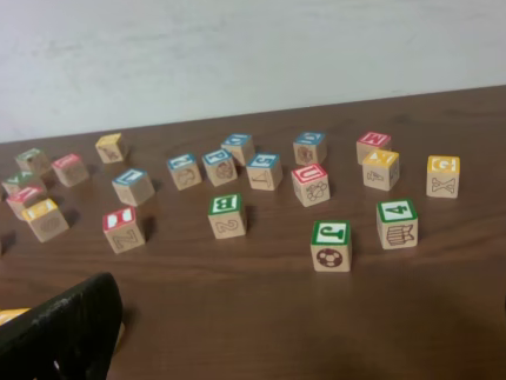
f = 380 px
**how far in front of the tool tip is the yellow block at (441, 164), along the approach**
273 millimetres

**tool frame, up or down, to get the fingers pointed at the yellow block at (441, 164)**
Down

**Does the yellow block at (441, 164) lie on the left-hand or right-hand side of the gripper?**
Right

